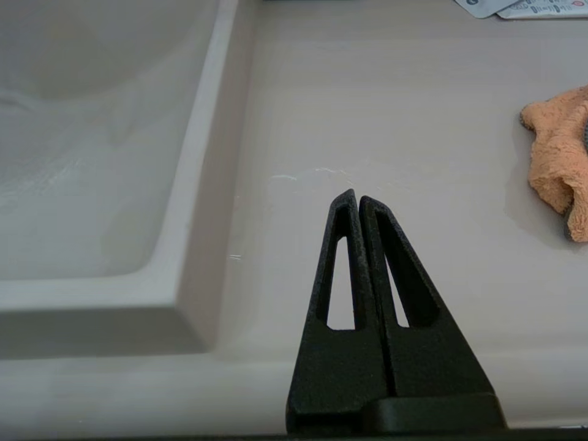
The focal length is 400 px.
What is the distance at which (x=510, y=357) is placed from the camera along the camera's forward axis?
7.92 inches

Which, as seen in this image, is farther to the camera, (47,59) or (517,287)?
(47,59)

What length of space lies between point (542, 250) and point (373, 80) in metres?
0.200

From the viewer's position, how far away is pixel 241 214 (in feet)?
0.913

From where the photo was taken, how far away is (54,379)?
0.752ft

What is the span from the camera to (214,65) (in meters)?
0.280

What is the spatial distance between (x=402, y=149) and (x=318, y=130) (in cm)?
6.8

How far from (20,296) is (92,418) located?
7.5cm

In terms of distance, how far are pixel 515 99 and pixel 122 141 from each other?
1.144 ft

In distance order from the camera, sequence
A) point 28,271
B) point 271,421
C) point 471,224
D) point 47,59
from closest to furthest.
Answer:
point 271,421 → point 471,224 → point 28,271 → point 47,59

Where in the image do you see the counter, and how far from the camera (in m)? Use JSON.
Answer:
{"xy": [399, 110], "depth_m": 0.320}

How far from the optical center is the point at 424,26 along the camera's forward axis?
38.1cm

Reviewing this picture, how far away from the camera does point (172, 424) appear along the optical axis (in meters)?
0.209

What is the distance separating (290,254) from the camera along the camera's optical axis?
0.842 feet

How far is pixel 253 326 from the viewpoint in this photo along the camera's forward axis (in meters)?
0.234

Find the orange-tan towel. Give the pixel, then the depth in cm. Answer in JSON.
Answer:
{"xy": [577, 165], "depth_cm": 22.8}

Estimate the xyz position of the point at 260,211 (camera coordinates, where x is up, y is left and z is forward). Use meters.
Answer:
(0.006, 0.022, 0.278)

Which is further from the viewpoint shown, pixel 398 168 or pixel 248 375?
pixel 398 168

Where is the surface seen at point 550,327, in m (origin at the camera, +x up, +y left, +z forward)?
(-0.062, -0.147, 0.210)
